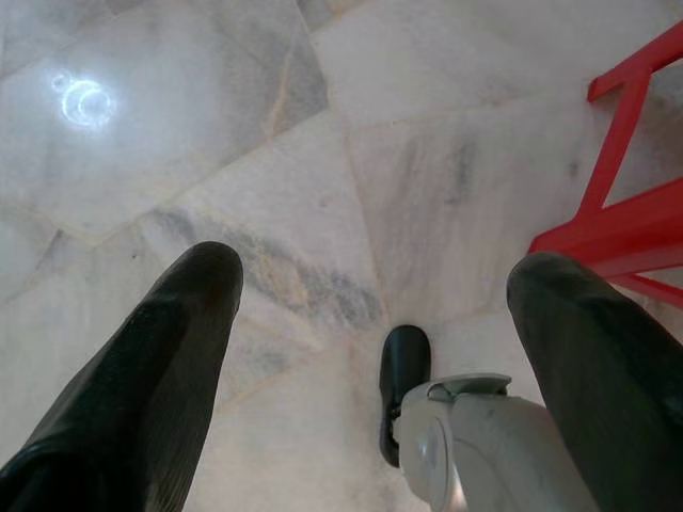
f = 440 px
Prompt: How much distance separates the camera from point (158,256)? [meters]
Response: 0.657

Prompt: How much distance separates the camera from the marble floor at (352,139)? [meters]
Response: 0.664

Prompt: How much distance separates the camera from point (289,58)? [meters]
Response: 0.680

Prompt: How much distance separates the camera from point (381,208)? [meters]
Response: 0.653

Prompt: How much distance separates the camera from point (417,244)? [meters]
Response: 0.645

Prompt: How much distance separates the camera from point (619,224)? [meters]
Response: 0.457

